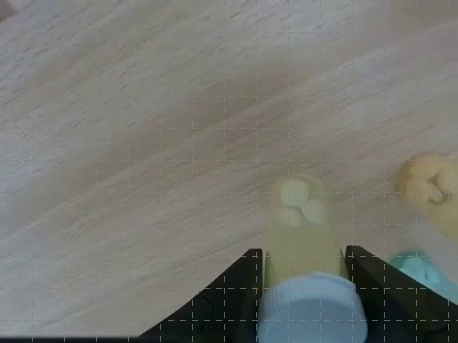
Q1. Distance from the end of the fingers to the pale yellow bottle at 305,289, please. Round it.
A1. 3 centimeters

